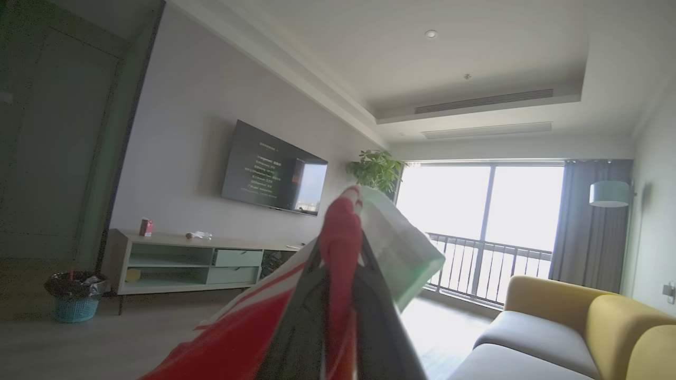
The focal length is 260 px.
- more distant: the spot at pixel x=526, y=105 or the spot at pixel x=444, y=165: The spot at pixel x=444, y=165.
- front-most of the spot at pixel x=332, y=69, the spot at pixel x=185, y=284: The spot at pixel x=185, y=284.
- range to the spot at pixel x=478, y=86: 2.45 metres.
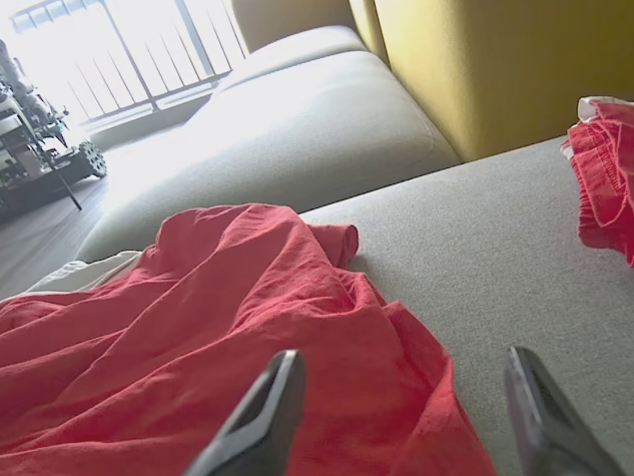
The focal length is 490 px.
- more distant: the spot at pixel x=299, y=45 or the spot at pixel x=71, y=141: The spot at pixel x=71, y=141.
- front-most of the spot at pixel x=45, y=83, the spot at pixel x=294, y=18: The spot at pixel x=294, y=18.
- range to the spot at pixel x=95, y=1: 3.22 metres.
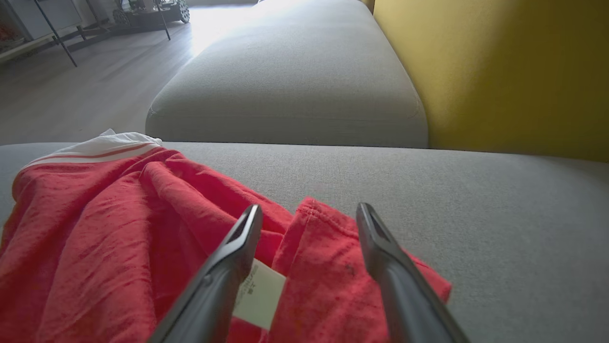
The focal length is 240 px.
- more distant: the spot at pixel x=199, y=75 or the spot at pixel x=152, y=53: The spot at pixel x=152, y=53.
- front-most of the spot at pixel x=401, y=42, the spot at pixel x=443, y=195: The spot at pixel x=443, y=195.
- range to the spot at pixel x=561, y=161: 0.29 metres.
